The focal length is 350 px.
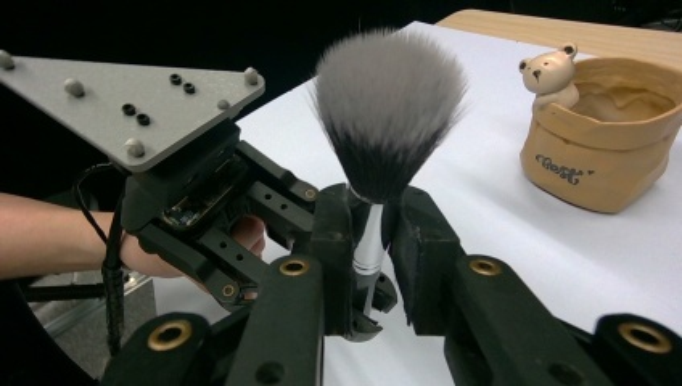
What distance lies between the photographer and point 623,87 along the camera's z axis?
0.229m

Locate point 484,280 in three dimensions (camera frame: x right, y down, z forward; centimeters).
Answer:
(2.8, 1.7, 6.8)

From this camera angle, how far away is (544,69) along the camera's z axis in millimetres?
206

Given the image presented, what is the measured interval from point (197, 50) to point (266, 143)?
494 mm

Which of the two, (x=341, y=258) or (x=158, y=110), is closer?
(x=341, y=258)

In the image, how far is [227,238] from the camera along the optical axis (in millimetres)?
161

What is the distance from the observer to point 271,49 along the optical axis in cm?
89.6

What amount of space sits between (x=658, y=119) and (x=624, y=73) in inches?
2.45

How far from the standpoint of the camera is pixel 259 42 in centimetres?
86.8

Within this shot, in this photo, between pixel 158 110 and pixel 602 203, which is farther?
pixel 602 203

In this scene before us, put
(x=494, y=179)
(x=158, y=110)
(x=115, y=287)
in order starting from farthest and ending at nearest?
(x=494, y=179), (x=115, y=287), (x=158, y=110)

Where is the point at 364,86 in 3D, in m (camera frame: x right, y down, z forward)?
(0.005, -0.022, 0.071)

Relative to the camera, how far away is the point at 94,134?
108mm

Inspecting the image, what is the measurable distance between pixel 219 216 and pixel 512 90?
1.089 ft

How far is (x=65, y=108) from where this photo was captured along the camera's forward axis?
0.357 feet

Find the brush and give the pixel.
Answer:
(378,151)

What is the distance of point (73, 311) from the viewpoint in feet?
4.369

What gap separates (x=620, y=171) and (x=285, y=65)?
0.868m
